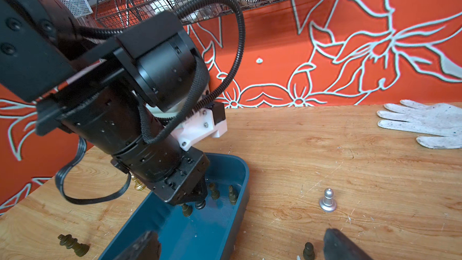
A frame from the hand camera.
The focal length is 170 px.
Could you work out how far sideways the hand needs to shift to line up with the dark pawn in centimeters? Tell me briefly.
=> Maybe 8.7 centimeters to the right.
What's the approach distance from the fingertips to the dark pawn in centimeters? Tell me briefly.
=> 8.2 centimeters.
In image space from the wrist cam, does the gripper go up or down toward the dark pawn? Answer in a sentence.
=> It's down.
